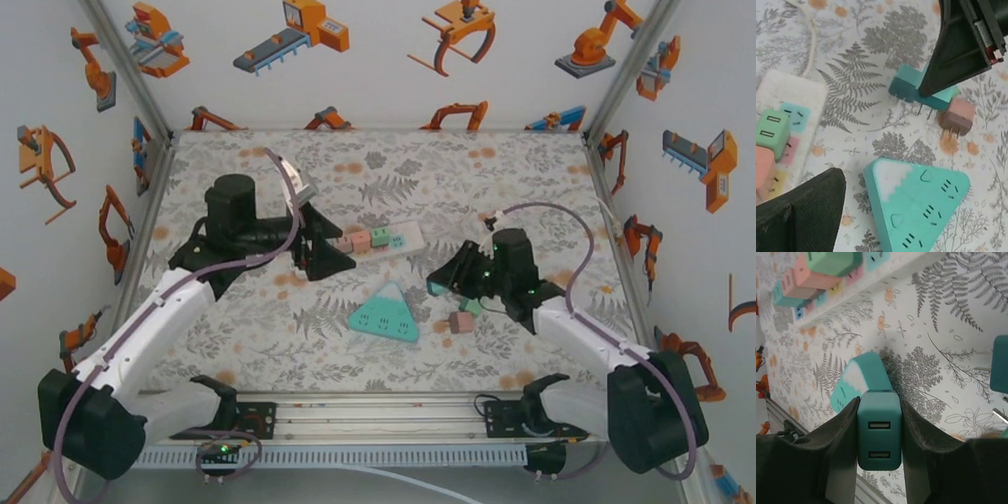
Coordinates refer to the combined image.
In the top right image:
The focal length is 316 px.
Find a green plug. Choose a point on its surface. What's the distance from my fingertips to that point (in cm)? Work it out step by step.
Where the fingertips would meet: at (929, 175), depth ≈ 14.9 cm
Green plug: at (773, 129), depth ≈ 31.5 cm
Ahead = object depth - fingertip depth = 31.5 - 14.9 = 16.6 cm
Right of the fingertips ≈ -15.5 cm
Down from the fingertips ≈ -2.5 cm
Total distance = √(ahead² + right² + down²) = √(16.6² + (-15.5)² + (-2.5)²) = 22.8 cm
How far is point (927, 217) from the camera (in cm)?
37.1
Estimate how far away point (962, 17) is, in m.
0.319
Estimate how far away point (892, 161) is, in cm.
37.2
